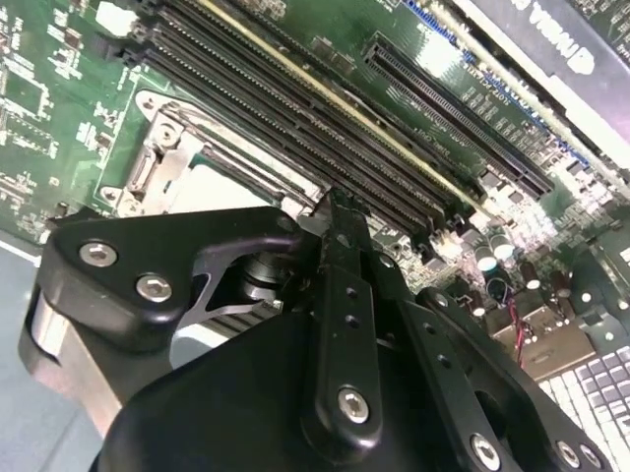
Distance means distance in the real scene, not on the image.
Give me the direct distance from the spot at pixel x=57, y=159 to the spot at pixel x=438, y=371. 7.2 inches.
The spot at pixel x=438, y=371 — depth? 3.0 inches.
So is the spot at pixel x=588, y=89 further from the camera than 5 inches, would you say? (Y/N) N.
distance from the spot at pixel x=80, y=191 to the spot at pixel x=588, y=89? 7.9 inches.
Assess if the spot at pixel x=98, y=161 is at a larger distance from the camera than the spot at pixel x=245, y=352. (Y/N) Y.
